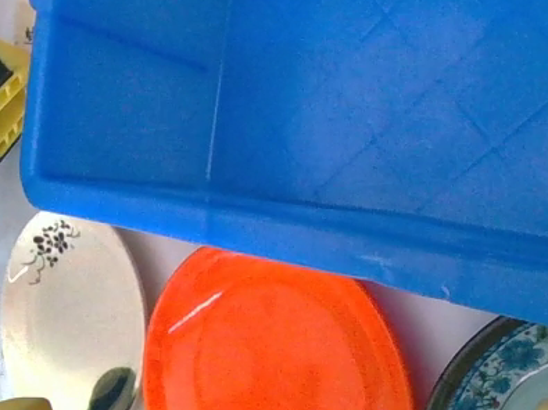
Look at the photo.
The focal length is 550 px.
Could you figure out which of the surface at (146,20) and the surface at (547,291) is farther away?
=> The surface at (146,20).
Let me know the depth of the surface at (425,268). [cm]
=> About 11.5 centimetres.
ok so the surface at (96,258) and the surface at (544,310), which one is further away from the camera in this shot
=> The surface at (96,258).
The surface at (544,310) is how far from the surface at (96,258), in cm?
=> About 28.4 centimetres.
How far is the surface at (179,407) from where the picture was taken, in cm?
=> About 27.2 centimetres.
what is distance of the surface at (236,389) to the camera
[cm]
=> About 25.8 centimetres.
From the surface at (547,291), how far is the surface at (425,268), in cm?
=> About 2.4 centimetres.
